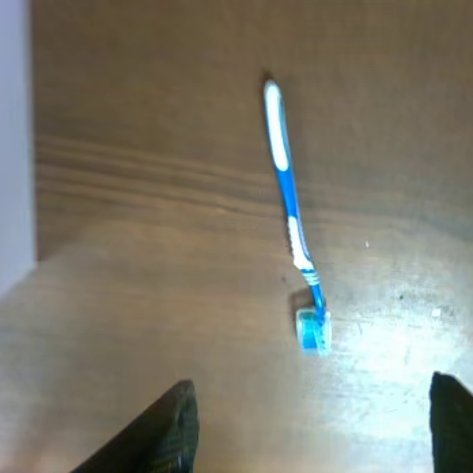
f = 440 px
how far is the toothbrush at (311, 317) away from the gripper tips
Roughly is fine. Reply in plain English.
The Euclidean distance from the gripper fingertips to the toothbrush is 0.22 m.
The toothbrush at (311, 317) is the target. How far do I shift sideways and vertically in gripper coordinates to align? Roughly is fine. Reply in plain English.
In gripper coordinates, pointing the fingers straight at the toothbrush at (311, 317) calls for a shift of 0.01 m to the right and 0.11 m down.
